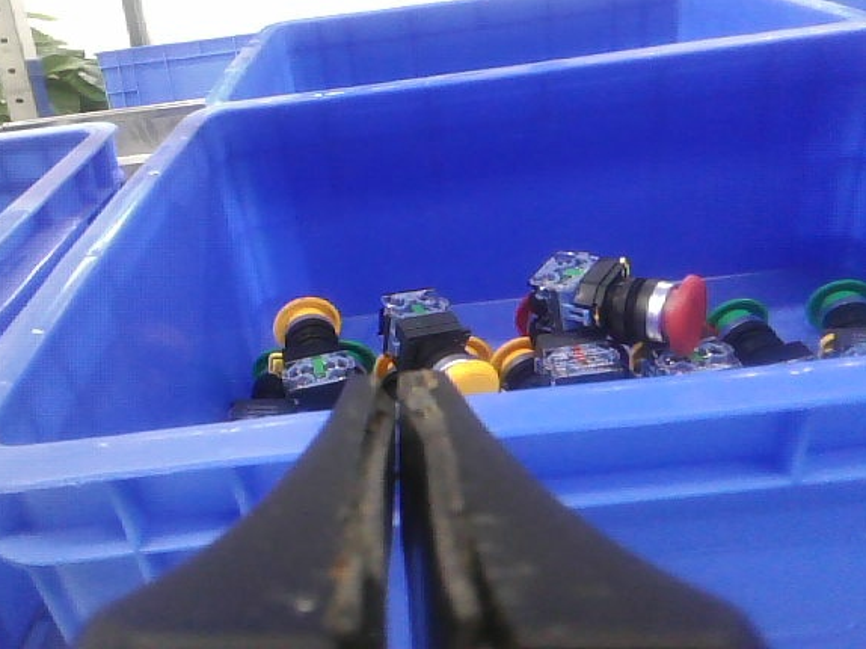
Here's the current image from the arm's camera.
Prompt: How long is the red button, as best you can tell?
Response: 4 cm end to end.

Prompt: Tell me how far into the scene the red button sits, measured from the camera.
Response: I'd say 34 cm.

